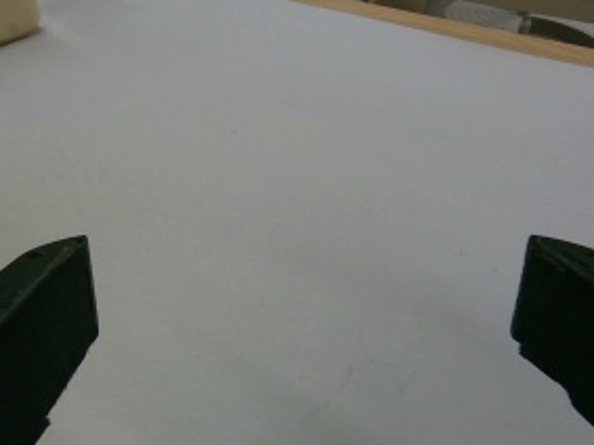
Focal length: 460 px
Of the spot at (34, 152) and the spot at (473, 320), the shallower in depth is the spot at (473, 320).
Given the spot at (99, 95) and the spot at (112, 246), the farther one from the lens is the spot at (99, 95).
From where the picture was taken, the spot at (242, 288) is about 191 millimetres away.
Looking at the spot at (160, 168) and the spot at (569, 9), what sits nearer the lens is the spot at (160, 168).
